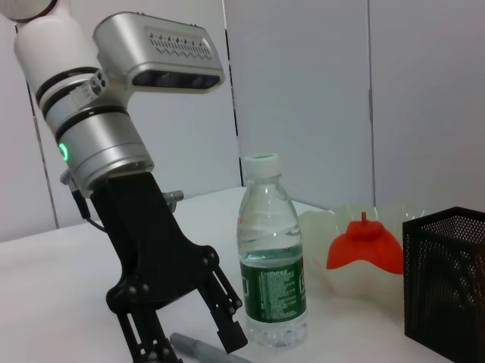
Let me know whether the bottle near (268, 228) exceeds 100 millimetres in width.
nope
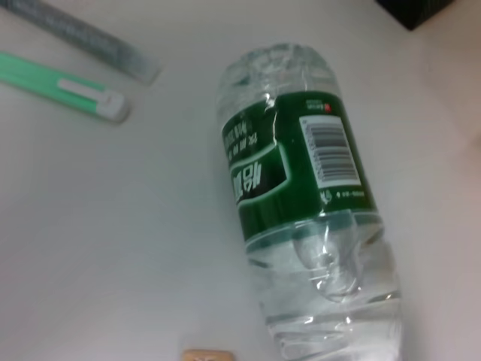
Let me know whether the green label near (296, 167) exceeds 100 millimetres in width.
nope
